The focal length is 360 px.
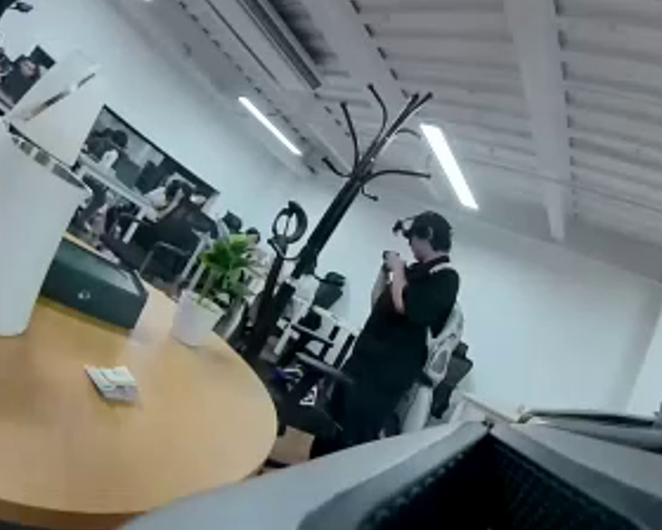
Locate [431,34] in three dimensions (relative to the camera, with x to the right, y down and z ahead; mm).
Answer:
(639, -1770, 2370)

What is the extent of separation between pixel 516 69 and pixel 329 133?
3.01 meters

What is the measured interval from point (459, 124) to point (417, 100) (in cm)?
236.3

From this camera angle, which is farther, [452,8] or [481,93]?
[481,93]

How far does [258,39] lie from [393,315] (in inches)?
124.88

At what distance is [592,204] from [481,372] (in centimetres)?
210.5

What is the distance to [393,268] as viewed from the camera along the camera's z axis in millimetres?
1645

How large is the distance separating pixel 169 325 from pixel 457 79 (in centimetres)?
277.0

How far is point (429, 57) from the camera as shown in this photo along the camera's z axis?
2626mm

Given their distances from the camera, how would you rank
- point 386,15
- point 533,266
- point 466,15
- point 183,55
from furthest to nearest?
point 183,55
point 533,266
point 386,15
point 466,15

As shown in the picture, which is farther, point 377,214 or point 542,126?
point 377,214

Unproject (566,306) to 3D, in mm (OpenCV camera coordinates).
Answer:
(2319, 460, 3052)

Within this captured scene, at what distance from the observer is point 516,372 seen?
3.13 metres

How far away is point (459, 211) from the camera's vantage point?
4.08m

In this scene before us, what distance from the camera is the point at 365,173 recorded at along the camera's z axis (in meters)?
1.17

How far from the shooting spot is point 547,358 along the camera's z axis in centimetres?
300.5

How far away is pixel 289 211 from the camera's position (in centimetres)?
161.0

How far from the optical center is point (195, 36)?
4.52m

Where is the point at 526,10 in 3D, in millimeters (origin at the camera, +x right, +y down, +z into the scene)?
(897, -1358, 1412)

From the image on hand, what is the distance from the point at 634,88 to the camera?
1.50 metres

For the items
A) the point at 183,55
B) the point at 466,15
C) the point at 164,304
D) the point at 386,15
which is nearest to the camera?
the point at 164,304

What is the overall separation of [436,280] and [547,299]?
242.0 centimetres
